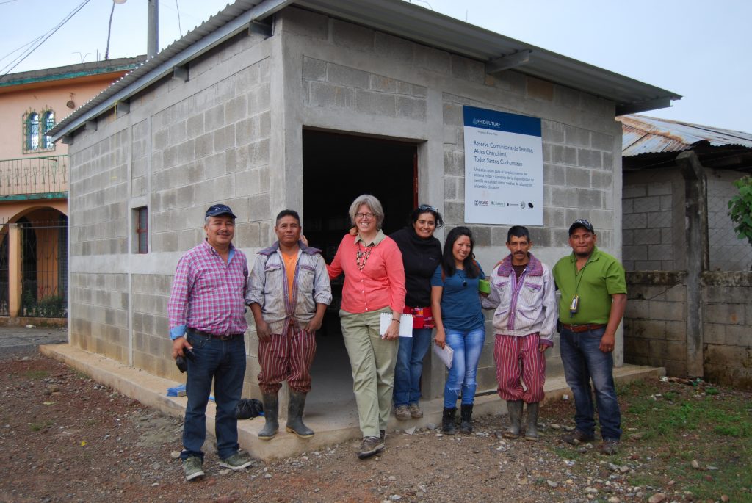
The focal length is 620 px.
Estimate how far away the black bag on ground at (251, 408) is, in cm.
509.8
